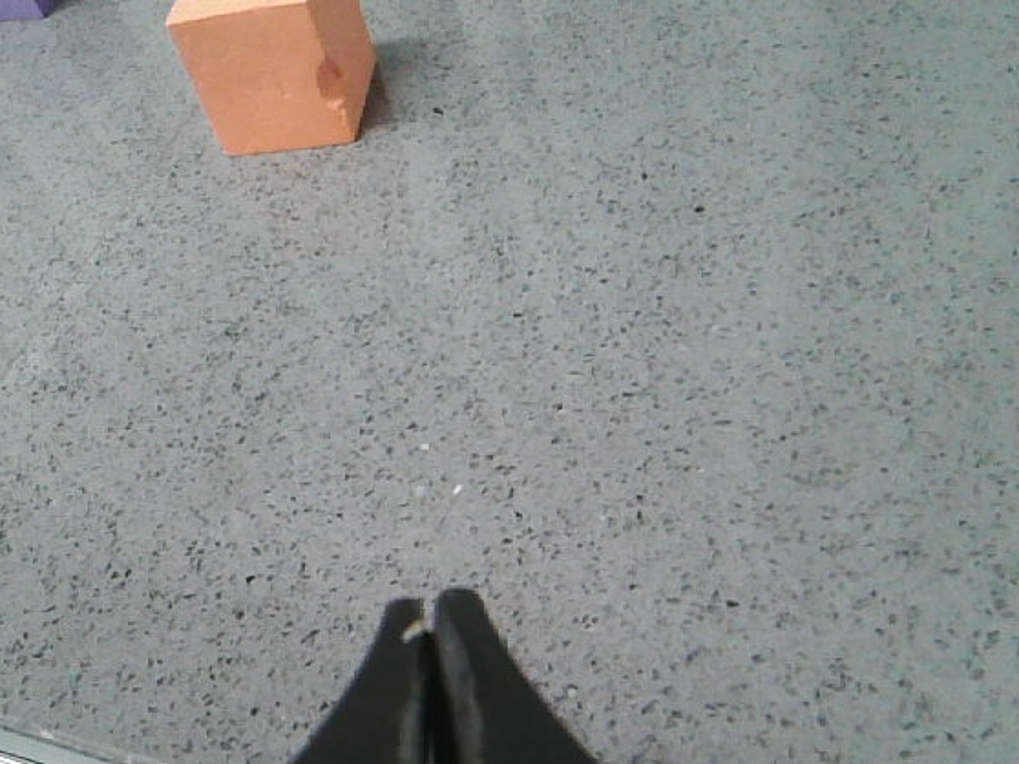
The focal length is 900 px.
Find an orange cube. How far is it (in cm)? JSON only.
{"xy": [282, 68], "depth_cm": 35.5}
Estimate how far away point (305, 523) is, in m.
0.268
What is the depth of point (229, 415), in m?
0.301
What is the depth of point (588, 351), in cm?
28.2
